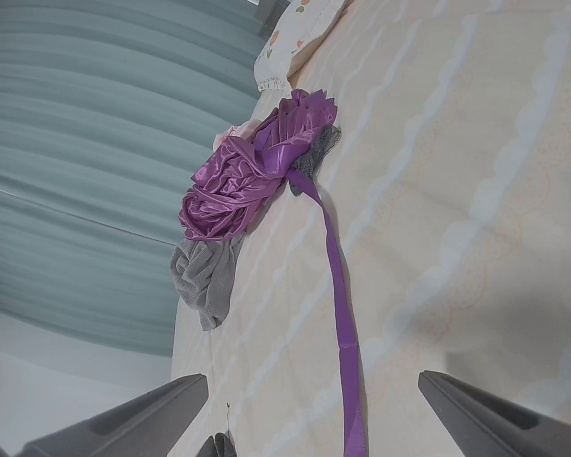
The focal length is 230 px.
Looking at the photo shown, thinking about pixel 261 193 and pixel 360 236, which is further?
pixel 261 193

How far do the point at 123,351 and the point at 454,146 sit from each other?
319.5cm

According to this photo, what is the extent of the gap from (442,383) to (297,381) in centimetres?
14.1

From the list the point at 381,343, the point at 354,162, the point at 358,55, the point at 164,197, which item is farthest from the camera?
the point at 164,197

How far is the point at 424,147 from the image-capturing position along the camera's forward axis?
13.5 cm

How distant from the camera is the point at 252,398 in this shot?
22.7 cm

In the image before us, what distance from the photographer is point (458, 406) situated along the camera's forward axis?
0.05 meters

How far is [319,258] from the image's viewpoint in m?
0.20

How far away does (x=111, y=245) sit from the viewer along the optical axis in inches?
63.83

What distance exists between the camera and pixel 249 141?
355 mm

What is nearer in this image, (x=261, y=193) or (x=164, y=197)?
(x=261, y=193)

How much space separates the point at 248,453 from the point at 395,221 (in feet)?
0.97

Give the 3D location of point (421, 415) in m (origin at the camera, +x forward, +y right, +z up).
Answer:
(0.076, 0.064, -0.087)

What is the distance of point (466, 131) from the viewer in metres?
0.11

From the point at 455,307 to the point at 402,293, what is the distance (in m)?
0.03

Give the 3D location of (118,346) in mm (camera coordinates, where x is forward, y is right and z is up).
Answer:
(2143, -1975, -1271)

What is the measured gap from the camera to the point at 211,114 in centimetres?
138.0

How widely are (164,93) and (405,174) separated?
157.0 cm

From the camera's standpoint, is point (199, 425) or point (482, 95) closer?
point (482, 95)

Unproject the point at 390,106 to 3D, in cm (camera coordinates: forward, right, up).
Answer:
(18.1, 8.8, 10.8)

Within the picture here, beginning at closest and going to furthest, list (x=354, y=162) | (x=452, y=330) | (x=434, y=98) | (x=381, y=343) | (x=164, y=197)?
(x=452, y=330) → (x=381, y=343) → (x=434, y=98) → (x=354, y=162) → (x=164, y=197)

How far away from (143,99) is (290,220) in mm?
1491

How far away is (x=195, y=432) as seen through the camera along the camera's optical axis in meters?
0.40
